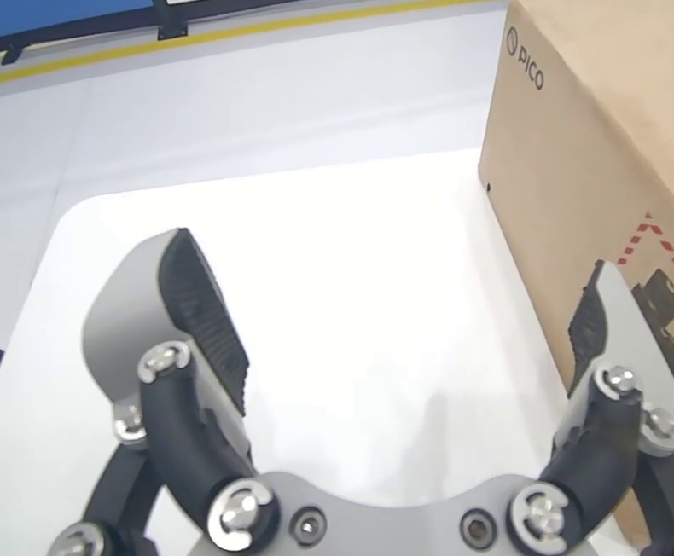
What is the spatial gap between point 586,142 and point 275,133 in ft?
4.419

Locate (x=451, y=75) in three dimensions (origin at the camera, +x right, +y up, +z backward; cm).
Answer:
(45.2, 80.9, -151.9)

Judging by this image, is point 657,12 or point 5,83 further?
point 5,83

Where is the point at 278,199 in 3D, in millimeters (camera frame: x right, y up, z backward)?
(-53, 73, -379)

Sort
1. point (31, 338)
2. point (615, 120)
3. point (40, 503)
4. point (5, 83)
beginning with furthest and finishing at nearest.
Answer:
point (5, 83) → point (31, 338) → point (40, 503) → point (615, 120)

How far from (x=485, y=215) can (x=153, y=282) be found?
0.302 m

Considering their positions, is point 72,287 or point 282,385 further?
point 72,287

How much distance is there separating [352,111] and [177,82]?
741mm

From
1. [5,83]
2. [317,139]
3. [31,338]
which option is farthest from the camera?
[5,83]

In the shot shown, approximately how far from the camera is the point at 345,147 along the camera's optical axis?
1.343 metres

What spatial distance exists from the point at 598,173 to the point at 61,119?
185.3 cm

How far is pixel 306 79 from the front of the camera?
157.4 cm

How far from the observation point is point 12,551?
9.82 inches

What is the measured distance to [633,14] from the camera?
184 millimetres

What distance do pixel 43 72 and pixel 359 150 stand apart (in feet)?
4.779

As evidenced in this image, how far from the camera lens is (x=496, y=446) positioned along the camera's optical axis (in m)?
0.244

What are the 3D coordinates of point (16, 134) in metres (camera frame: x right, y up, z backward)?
(-1.149, 0.513, -1.508)

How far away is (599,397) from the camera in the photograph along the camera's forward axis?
0.237 feet

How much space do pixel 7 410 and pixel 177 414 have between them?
0.296 meters

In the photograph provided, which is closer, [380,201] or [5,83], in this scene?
[380,201]

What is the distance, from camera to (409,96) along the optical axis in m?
1.465

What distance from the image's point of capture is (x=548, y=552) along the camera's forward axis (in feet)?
0.175

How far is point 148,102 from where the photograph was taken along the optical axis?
61.56 inches
